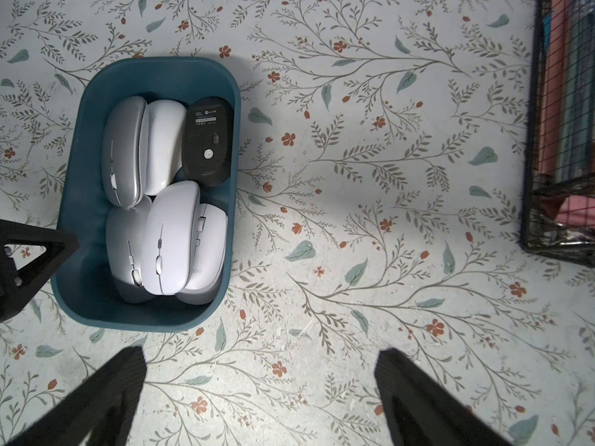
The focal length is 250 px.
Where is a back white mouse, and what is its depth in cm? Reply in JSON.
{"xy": [163, 146], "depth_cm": 27.6}
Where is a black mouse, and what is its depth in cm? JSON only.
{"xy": [208, 143], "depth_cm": 26.7}
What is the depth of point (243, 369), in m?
0.259
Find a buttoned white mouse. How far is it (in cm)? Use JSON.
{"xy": [211, 232], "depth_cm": 25.5}
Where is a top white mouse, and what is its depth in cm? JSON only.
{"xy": [169, 239], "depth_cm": 23.5}
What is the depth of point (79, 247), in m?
0.240
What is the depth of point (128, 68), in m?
0.263
